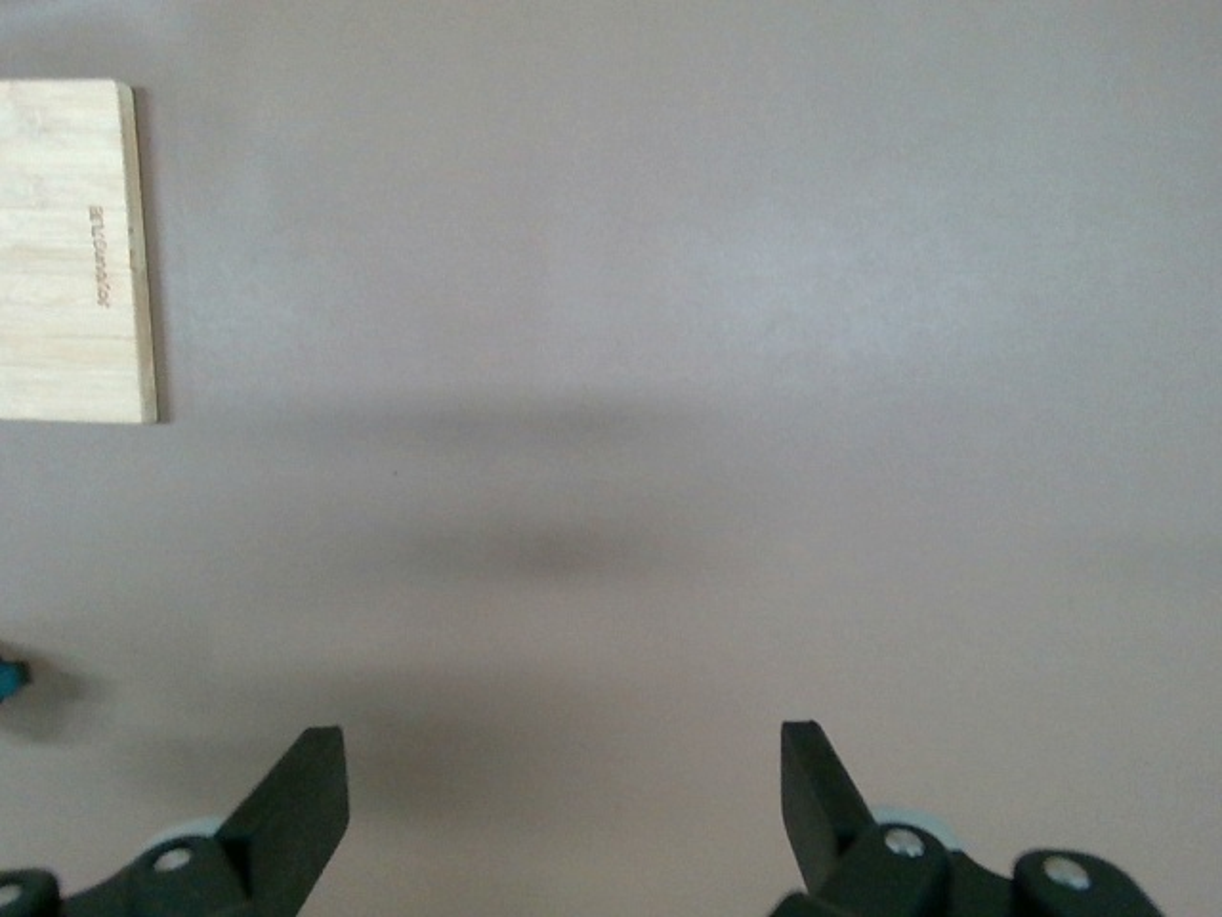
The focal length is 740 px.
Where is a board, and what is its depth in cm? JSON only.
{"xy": [73, 276], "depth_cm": 52.1}
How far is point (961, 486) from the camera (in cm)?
48.8
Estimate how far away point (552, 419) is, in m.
0.51
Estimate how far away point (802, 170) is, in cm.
46.8
